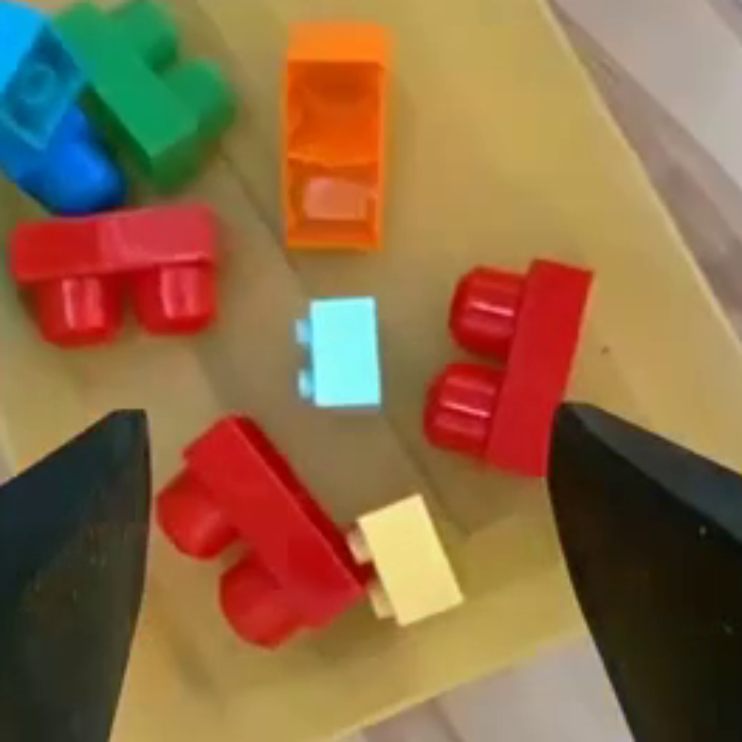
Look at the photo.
Counting the red block near (517,311) and the orange block near (334,71), how many lie further right in the image than the orange block near (334,71): none or one? one
Which half of a non-mirrored copy of this photo contains the red block near (517,311), left or right? right
